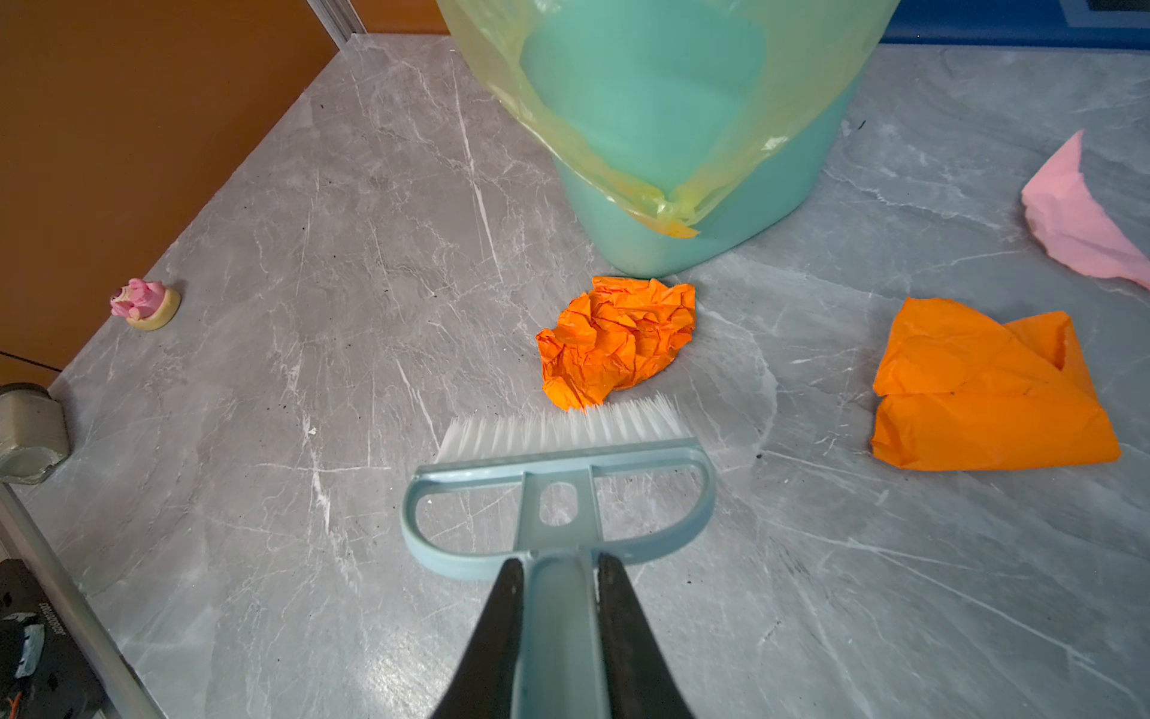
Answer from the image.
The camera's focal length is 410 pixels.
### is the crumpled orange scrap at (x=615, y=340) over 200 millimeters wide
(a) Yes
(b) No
(b) No

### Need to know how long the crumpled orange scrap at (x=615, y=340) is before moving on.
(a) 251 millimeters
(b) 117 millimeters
(b) 117 millimeters

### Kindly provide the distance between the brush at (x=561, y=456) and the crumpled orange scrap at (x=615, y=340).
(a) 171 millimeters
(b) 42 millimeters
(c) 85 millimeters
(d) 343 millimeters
(a) 171 millimeters

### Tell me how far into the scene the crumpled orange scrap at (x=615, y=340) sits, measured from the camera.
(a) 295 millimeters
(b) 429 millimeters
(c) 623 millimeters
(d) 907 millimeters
(a) 295 millimeters

